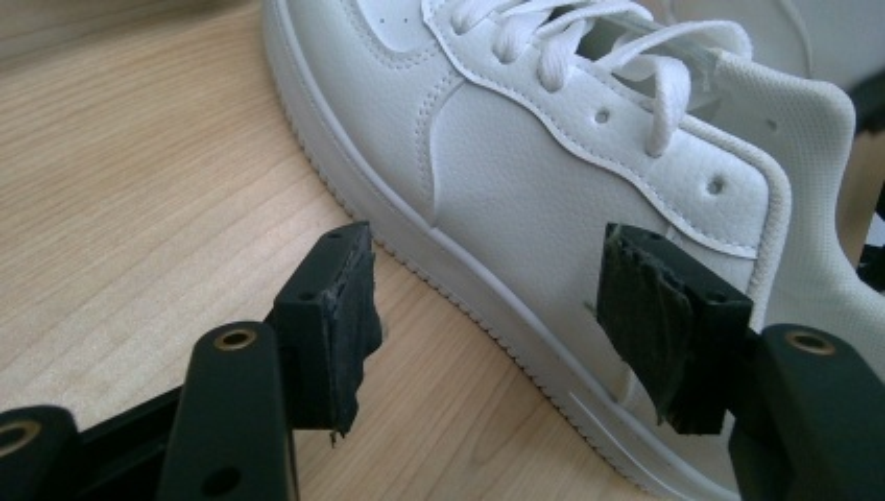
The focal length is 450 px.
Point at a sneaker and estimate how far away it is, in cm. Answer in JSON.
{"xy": [508, 122], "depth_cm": 12.7}
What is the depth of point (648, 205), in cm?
11.1
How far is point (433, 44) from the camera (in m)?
0.134
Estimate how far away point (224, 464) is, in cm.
4.9
